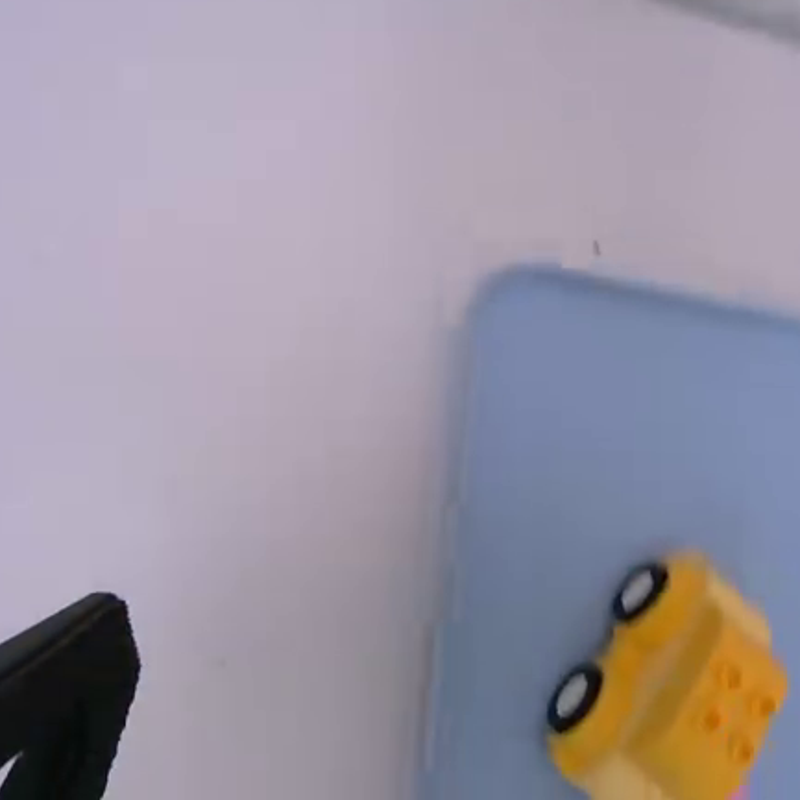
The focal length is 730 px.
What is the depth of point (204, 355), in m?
0.286
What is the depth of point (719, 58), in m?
0.413
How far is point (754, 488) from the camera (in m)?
0.343
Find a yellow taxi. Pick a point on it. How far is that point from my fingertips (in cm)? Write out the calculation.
Where the fingertips would meet: at (480, 630), depth ≈ 9.5 cm
Yellow taxi: at (669, 666), depth ≈ 26.8 cm
Forward = object depth − fingertip depth = 26.8 − 9.5 = 17.3 cm
Right of the fingertips ≈ 7.1 cm
Down from the fingertips ≈ 7.7 cm
Distance = √(forward² + right² + down²) = √(17.3² + 7.1² + 7.7²) = 20.2 cm
